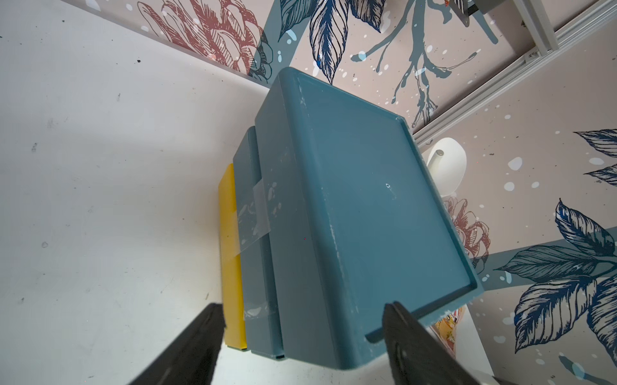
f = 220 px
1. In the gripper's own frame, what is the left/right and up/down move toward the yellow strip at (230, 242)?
Move the gripper 9.0 cm left and 8.5 cm down.
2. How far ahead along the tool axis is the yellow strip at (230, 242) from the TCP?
That'd be 14.3 cm.
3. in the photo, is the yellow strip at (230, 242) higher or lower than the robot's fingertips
In the photo, the yellow strip at (230, 242) appears higher than the robot's fingertips.
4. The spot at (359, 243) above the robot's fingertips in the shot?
Yes.
